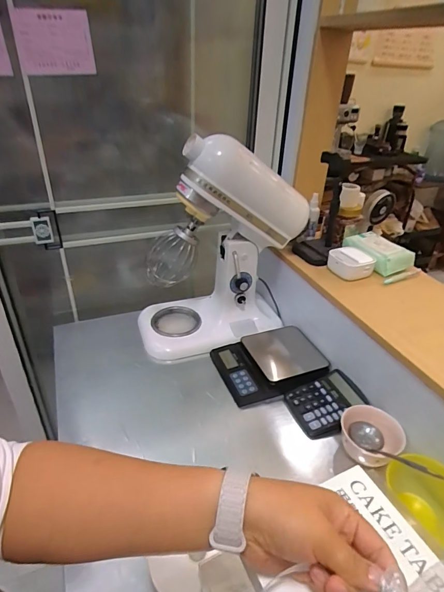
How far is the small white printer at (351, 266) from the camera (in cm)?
89.9
